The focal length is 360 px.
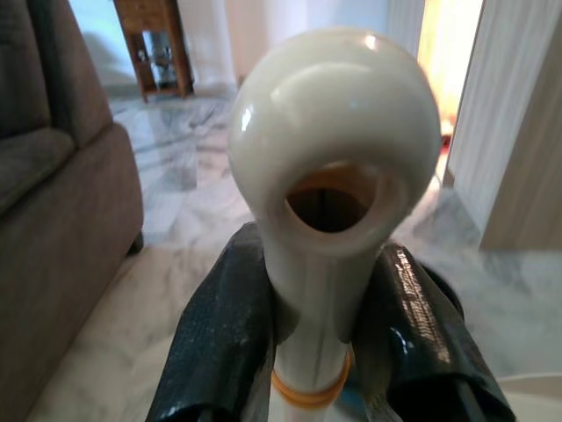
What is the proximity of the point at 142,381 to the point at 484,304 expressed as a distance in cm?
89.2

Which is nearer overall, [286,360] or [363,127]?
[363,127]

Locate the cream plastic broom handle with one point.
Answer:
(329, 201)

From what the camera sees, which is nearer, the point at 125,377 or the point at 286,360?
the point at 286,360

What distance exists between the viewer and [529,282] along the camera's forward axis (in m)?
1.011

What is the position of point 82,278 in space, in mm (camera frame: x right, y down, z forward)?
(-489, 170, 860)

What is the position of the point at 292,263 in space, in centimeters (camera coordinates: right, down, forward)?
(0.1, 0.9, 6.1)

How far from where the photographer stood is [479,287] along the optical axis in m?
1.009

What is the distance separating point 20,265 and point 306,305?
92.8 cm

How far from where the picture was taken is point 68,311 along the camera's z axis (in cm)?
82.4

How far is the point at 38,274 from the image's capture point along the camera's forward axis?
0.790m

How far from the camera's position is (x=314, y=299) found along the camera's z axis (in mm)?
66

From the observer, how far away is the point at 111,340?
3.094ft

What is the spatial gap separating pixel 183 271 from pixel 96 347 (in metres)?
0.320

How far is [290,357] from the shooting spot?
0.286ft

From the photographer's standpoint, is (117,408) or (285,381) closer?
(285,381)

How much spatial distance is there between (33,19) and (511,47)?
115.7 centimetres

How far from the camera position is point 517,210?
103.0cm
